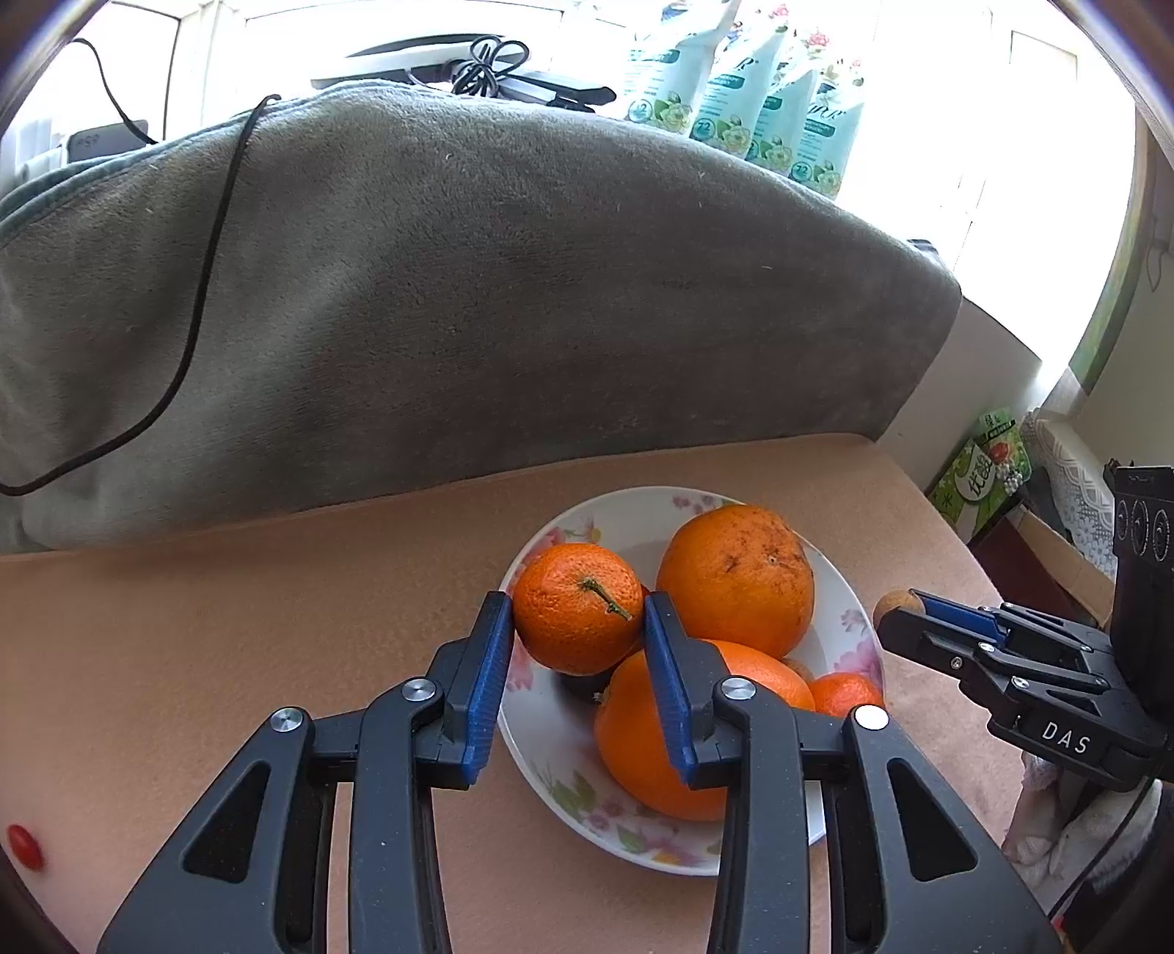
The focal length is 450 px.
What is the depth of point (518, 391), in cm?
19.1
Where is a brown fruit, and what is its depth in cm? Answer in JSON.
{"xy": [894, 604], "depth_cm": 14.8}
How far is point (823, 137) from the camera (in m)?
0.304
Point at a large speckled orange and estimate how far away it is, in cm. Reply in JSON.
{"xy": [736, 580], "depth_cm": 15.6}
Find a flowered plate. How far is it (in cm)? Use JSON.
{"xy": [558, 742], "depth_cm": 13.8}
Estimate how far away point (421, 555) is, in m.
0.198
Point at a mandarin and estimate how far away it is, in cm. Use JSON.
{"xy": [578, 618], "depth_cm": 10.6}
